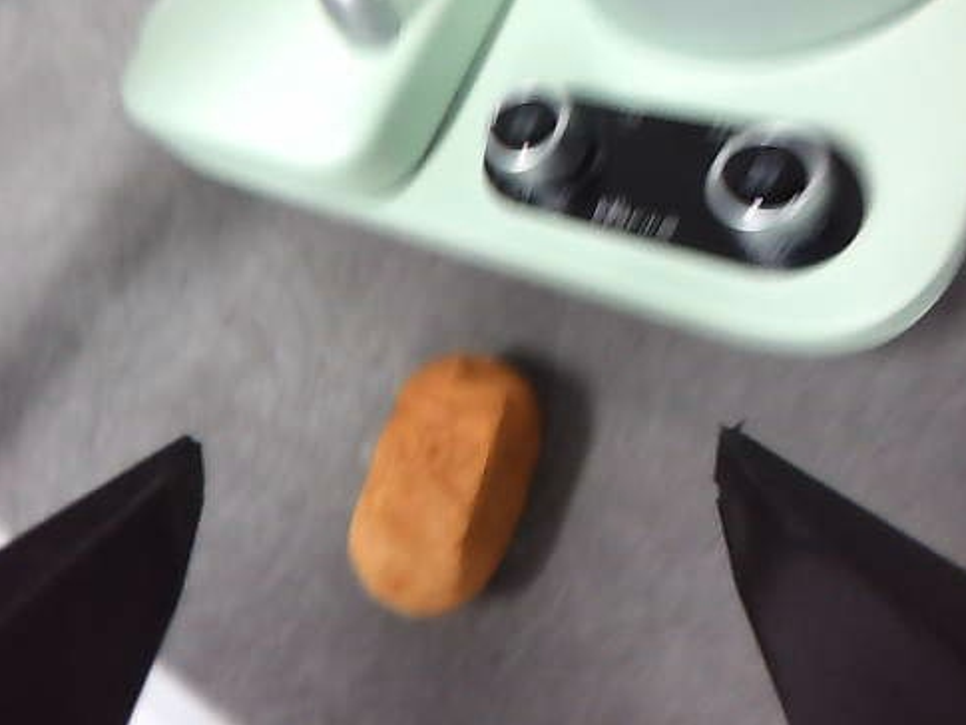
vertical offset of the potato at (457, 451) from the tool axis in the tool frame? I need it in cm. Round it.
10 cm down
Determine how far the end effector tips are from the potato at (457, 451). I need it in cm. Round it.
19 cm
